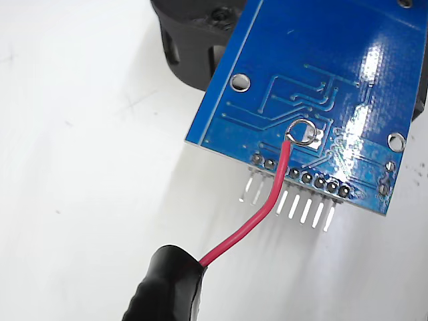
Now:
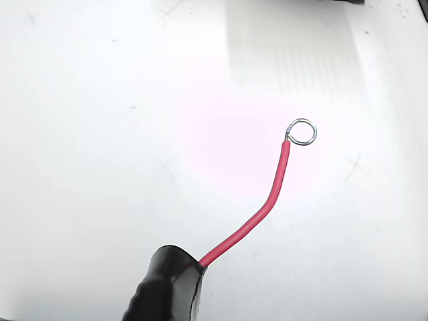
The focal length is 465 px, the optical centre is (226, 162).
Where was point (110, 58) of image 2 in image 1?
[59, 147]
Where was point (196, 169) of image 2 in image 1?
[92, 303]
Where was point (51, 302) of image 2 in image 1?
out of view
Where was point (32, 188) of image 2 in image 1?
out of view
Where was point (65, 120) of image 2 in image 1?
[5, 202]
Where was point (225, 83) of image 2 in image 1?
[152, 223]
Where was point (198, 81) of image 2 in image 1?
[127, 210]
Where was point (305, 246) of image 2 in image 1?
out of view
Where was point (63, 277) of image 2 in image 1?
out of view
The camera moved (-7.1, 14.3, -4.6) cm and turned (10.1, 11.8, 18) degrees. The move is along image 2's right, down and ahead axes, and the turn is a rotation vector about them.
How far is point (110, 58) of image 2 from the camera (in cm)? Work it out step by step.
Same point in image 1: (59, 147)
Lens distortion: too large to triangulate
Estimated depth ≈ 28.2 cm
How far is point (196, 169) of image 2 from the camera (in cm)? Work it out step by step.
Same point in image 1: (92, 303)
Lens distortion: too large to triangulate
Estimated depth ≈ 25.1 cm
